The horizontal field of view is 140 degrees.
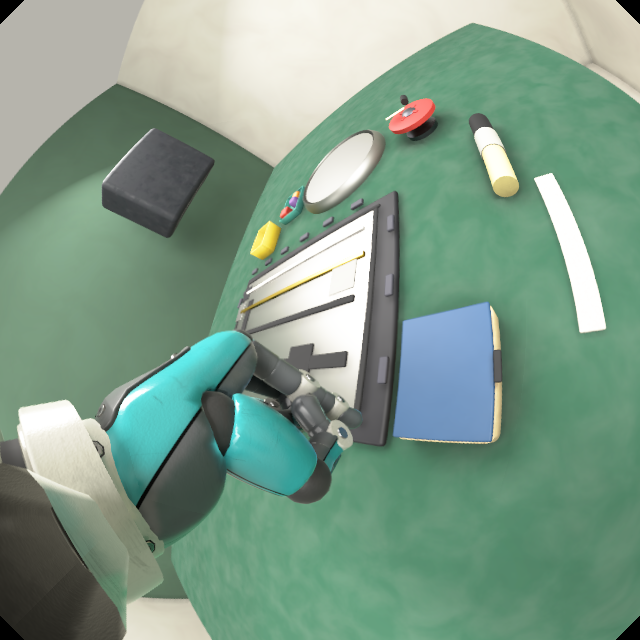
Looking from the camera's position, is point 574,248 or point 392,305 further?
point 392,305

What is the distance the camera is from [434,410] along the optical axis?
16.6 cm

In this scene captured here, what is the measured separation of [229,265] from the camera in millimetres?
1709

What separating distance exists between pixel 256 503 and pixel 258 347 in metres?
0.350

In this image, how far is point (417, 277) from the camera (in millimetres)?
257

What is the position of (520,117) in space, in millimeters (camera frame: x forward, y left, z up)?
(191, -254, 257)

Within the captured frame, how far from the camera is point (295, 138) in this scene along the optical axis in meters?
1.820

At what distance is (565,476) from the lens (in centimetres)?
9.3

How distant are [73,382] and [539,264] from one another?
171.6 centimetres

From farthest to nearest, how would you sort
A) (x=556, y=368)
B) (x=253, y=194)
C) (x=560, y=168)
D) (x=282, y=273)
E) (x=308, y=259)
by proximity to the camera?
(x=253, y=194) → (x=282, y=273) → (x=308, y=259) → (x=560, y=168) → (x=556, y=368)

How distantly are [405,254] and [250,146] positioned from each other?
2.317m

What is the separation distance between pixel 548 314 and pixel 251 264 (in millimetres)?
692

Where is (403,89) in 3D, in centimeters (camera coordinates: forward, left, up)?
(45.2, -20.8, 57.4)

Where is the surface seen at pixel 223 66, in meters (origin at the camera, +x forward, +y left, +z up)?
(1.184, 0.707, 1.857)

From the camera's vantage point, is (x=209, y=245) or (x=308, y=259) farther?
(x=209, y=245)

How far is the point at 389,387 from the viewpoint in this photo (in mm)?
227

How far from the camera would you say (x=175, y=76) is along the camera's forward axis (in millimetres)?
1201

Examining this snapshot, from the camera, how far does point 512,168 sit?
0.181 m

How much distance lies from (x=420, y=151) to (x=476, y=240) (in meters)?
0.212

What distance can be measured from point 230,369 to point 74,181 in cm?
202.7

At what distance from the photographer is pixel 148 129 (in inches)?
53.23

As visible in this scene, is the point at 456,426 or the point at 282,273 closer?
the point at 456,426

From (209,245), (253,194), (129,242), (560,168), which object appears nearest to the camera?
(560,168)
